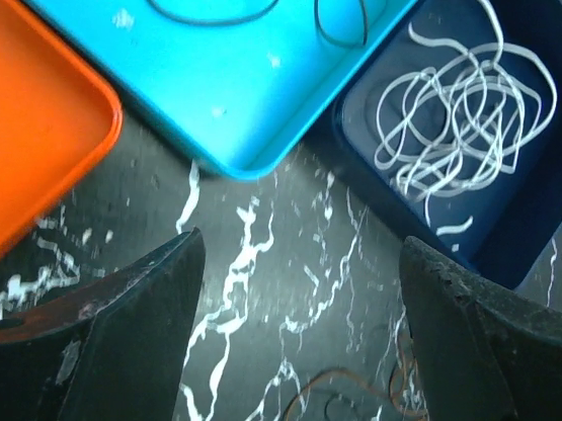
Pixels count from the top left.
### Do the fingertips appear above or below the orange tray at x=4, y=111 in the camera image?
The fingertips appear below the orange tray at x=4, y=111 in the camera image.

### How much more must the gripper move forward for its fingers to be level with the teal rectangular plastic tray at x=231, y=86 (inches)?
5.4 in.

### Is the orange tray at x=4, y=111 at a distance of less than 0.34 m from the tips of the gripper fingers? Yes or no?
Yes

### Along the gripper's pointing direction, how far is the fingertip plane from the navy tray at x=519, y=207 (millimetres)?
127 mm ahead.

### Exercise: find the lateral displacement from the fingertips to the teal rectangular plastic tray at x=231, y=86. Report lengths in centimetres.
4.3 cm left, roughly.

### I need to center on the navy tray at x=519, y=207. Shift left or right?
Looks like right.

